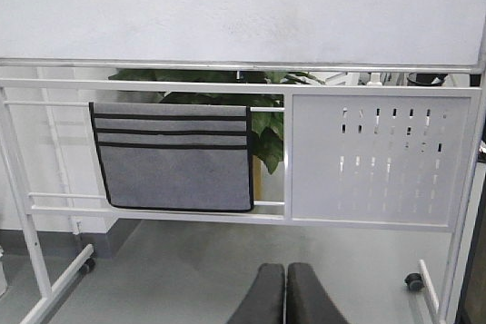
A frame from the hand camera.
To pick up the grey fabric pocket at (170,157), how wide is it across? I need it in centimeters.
40 cm.
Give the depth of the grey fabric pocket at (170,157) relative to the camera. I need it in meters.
1.15 m.
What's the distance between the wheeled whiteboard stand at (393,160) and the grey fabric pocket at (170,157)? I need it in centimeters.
56 cm.
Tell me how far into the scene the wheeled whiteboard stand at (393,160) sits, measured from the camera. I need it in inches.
44 in.
